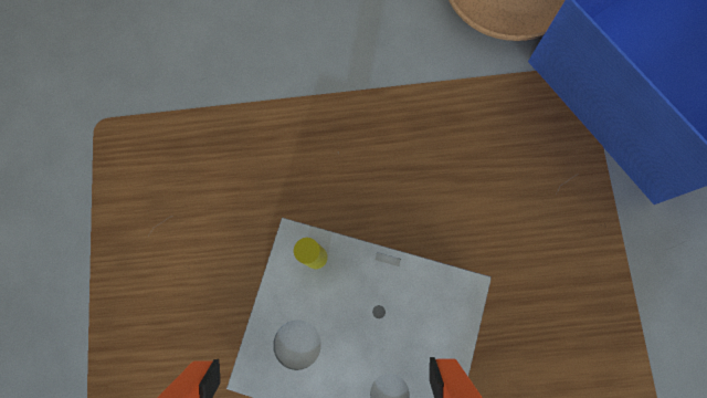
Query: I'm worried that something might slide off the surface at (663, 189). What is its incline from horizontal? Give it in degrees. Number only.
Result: 90
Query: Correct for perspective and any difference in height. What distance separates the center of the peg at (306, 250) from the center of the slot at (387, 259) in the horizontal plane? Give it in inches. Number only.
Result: 2.1
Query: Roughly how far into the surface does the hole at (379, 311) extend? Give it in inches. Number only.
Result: 0.4
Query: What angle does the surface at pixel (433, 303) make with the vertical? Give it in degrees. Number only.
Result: 90
